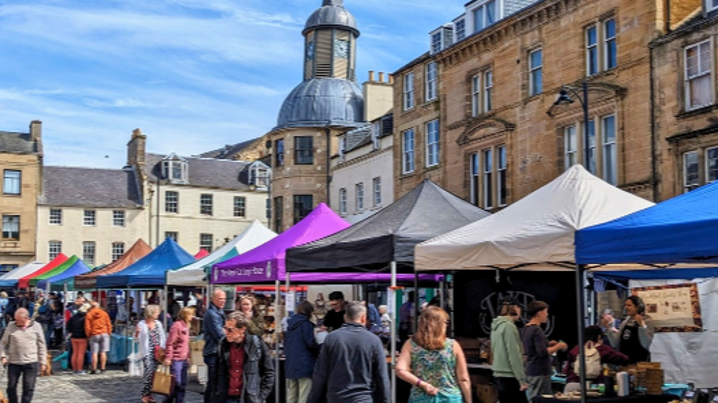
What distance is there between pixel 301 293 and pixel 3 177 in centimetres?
3405

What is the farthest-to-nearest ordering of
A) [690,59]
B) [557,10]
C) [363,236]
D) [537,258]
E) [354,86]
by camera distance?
[354,86]
[557,10]
[690,59]
[363,236]
[537,258]

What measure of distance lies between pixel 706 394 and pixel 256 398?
416 centimetres

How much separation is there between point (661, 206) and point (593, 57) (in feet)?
66.9

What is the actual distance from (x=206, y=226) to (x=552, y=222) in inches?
2218

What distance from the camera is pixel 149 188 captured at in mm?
63508

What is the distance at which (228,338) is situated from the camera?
9258mm

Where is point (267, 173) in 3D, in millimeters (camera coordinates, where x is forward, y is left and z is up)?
(67692, 6843, 2093)

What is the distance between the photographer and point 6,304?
118ft

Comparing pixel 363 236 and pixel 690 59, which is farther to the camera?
pixel 690 59

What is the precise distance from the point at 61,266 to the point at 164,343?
2149cm

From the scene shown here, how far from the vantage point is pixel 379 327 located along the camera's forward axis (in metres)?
19.9

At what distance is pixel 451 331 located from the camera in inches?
571

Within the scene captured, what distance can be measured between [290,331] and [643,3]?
1701cm

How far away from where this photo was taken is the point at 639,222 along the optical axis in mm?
7616

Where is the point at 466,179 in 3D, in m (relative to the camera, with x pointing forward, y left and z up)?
(33.56, -3.98, 0.83)

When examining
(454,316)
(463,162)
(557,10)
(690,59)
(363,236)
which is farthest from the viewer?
(463,162)

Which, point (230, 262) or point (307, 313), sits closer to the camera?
point (307, 313)

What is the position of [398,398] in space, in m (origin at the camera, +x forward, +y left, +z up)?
(11.82, -0.51, -2.56)

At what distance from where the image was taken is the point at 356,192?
147 feet

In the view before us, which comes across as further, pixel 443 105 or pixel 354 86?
pixel 354 86

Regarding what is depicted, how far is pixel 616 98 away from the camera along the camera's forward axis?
26085 millimetres

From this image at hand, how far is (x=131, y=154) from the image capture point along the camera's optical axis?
2628 inches
